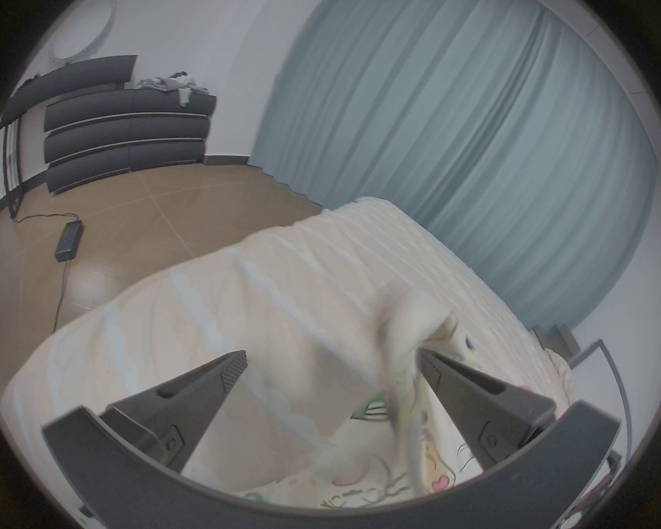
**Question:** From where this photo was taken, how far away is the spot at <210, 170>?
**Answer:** About 1152 mm from the camera.

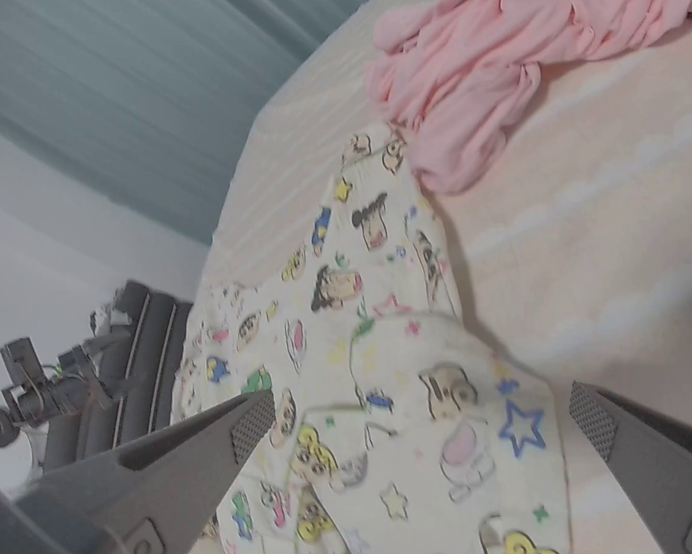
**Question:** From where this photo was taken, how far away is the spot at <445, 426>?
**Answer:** About 163 mm from the camera.

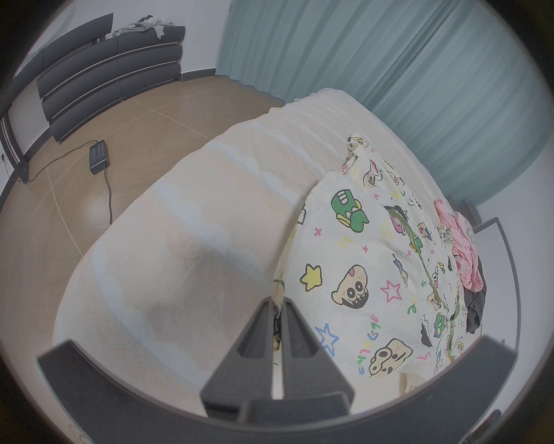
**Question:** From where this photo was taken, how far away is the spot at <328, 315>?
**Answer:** About 98 mm from the camera.

